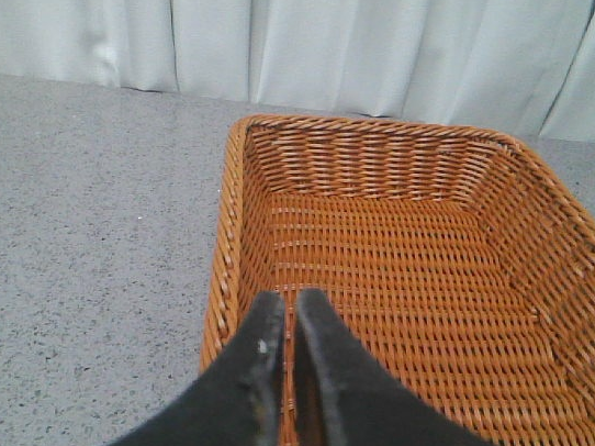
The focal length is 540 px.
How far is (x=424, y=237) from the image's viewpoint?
0.411m

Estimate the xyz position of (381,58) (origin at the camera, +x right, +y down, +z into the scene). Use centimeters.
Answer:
(9.1, -17.8, 58.3)

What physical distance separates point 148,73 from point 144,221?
0.245 m

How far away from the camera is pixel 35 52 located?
1.876 feet

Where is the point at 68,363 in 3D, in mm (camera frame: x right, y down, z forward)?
(-124, 75, 296)

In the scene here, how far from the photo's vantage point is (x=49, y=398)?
277 mm

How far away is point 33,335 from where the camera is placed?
1.008 feet

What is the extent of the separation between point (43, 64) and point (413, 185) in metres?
0.417

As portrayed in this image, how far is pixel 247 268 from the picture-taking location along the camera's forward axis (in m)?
0.306

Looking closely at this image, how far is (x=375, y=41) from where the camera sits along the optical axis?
22.46 inches

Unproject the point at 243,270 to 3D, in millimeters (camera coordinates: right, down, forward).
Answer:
(-30, 26, 296)

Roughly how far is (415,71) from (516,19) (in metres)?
0.114

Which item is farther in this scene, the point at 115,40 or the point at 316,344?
the point at 115,40

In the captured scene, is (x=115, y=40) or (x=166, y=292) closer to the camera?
(x=166, y=292)

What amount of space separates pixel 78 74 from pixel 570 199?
499mm

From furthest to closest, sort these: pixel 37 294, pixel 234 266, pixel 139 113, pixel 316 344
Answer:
1. pixel 139 113
2. pixel 37 294
3. pixel 234 266
4. pixel 316 344

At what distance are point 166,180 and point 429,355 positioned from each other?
25.7 centimetres

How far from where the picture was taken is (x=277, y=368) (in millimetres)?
82

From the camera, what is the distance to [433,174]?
0.453 m

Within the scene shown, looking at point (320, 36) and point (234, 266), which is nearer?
point (234, 266)

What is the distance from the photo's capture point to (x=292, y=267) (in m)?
0.366

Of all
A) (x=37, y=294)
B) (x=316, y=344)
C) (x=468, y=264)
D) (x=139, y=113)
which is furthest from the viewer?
(x=139, y=113)

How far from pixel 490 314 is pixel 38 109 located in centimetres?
45.1
